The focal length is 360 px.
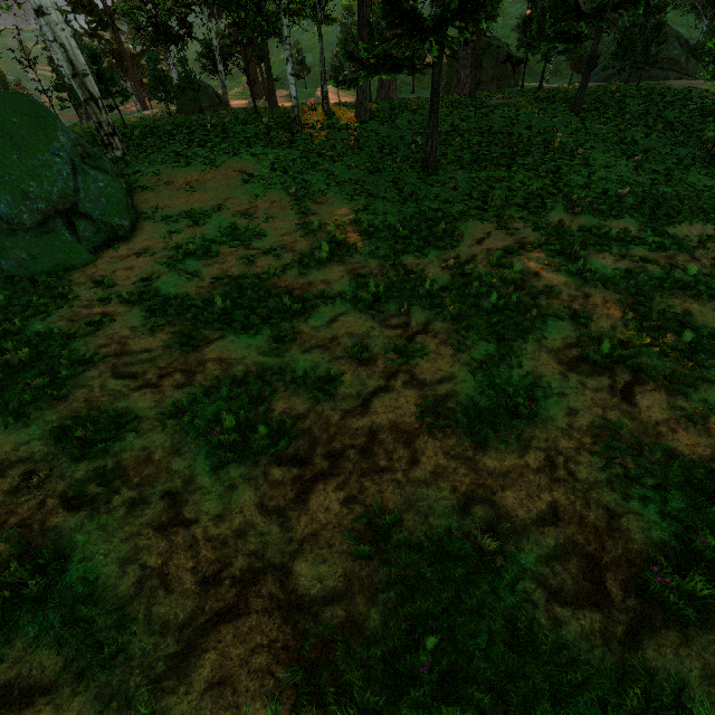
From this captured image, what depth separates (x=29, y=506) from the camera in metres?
5.16

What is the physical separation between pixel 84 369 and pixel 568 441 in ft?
31.1

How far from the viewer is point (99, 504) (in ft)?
17.2

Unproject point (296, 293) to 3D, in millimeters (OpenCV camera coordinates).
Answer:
(-1767, -1864, 10375)

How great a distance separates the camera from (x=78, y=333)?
28.2 ft

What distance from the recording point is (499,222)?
13398 millimetres

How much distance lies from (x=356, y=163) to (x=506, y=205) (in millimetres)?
7327

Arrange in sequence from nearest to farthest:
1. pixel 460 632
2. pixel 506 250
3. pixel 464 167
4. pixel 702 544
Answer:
pixel 460 632 < pixel 702 544 < pixel 506 250 < pixel 464 167

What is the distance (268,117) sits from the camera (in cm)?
1980

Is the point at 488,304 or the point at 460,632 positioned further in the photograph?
the point at 488,304

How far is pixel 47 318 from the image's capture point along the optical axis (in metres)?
9.34

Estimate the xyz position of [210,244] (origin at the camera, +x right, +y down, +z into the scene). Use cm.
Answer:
(-524, -404, 1274)

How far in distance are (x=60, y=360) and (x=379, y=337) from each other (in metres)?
6.94

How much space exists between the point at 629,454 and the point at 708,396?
236cm

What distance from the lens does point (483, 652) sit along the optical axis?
153 inches

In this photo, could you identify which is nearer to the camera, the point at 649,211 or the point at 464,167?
the point at 649,211

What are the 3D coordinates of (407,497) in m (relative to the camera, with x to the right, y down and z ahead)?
(0.74, 2.10, 5.34)

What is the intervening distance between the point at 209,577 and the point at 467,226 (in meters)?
13.2

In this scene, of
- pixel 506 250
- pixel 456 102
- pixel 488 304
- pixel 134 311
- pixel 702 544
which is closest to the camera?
pixel 702 544

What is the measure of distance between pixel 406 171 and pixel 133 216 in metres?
11.7

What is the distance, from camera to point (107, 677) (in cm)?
380

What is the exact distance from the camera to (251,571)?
4.64m

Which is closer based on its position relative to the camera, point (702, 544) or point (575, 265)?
point (702, 544)
